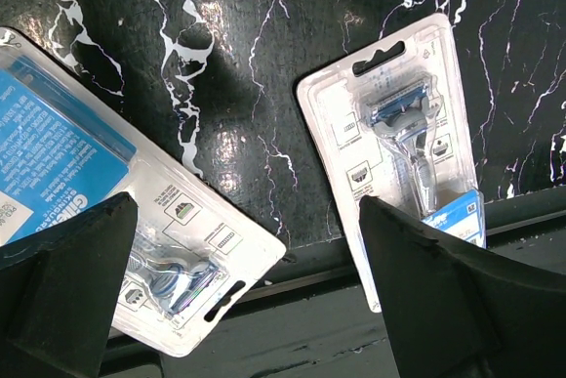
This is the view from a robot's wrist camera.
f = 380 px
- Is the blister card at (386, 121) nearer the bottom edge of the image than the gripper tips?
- no
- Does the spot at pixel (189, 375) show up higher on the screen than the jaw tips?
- no
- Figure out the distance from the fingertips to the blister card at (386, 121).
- 114 millimeters
